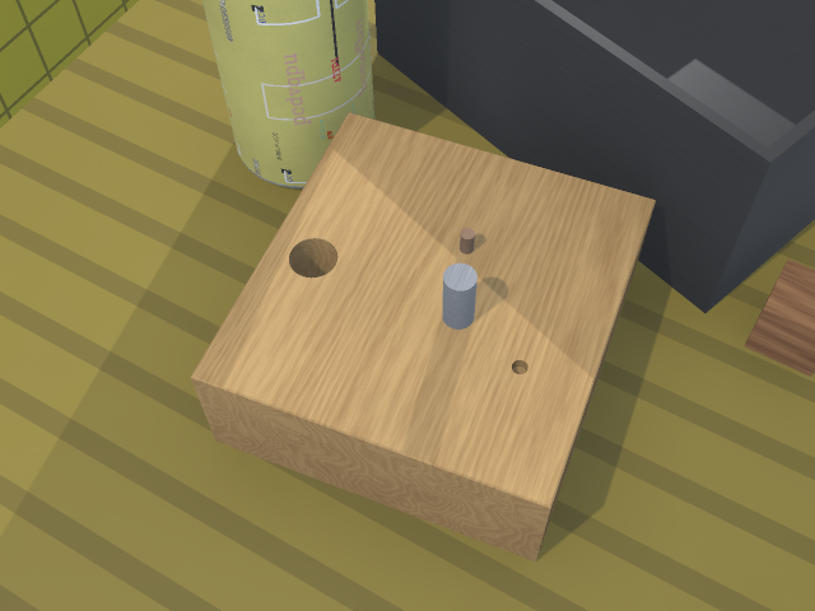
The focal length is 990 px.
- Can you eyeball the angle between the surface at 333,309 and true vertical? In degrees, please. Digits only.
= 90
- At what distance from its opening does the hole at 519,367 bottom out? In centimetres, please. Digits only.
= 0.4
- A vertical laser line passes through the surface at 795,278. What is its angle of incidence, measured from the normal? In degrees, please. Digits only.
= 0
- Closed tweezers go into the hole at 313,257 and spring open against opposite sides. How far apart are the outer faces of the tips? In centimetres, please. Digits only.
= 1.5
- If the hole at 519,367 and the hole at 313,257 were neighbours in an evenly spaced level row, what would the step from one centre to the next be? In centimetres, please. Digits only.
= 7.1
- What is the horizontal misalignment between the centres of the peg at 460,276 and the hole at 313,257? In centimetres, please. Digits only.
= 4.8
